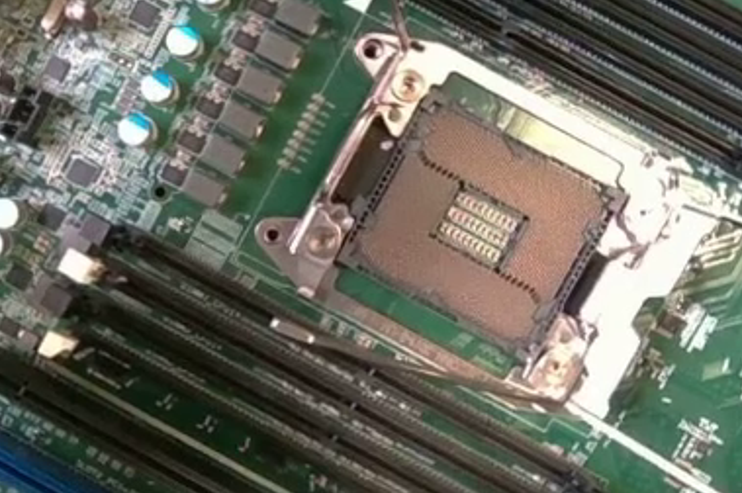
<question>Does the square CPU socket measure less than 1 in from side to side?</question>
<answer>no</answer>
